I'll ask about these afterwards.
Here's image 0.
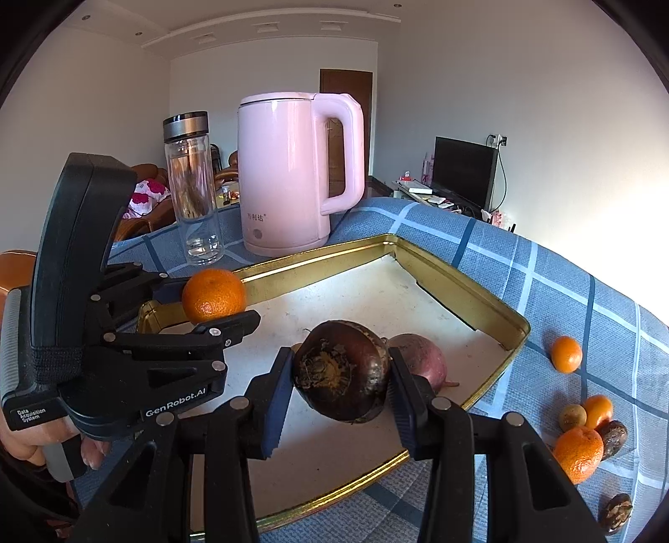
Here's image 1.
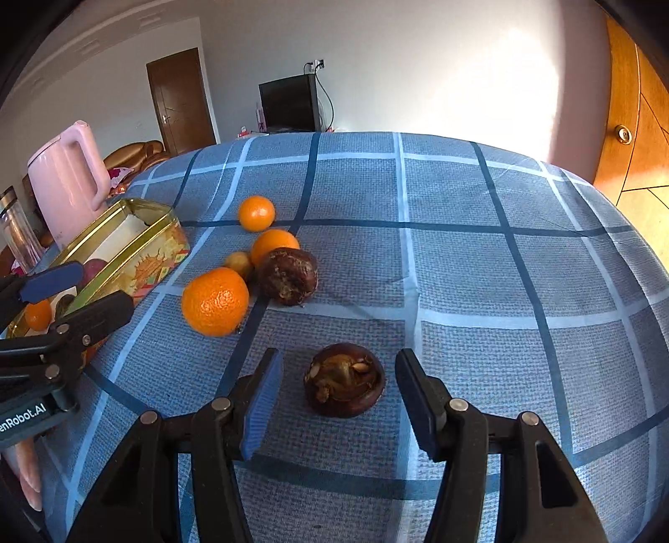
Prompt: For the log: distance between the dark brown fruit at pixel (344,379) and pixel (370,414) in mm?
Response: 27

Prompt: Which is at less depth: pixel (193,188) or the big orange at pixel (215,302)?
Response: big orange at pixel (215,302)

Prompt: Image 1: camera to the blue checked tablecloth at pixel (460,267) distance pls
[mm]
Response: 187

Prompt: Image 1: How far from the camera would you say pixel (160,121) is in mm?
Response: 2617

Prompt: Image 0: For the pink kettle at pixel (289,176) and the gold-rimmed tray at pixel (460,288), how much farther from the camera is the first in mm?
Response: 68

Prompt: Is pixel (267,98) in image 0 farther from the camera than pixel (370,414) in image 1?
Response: yes

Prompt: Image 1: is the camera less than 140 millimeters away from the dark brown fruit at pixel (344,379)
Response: yes

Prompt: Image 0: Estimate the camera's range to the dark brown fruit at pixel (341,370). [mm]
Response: 96

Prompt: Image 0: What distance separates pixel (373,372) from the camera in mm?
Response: 94

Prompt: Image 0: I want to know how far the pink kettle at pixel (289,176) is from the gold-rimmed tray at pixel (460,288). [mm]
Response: 243

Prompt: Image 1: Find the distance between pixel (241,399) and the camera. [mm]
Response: 78

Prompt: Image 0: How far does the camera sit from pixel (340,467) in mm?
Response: 129

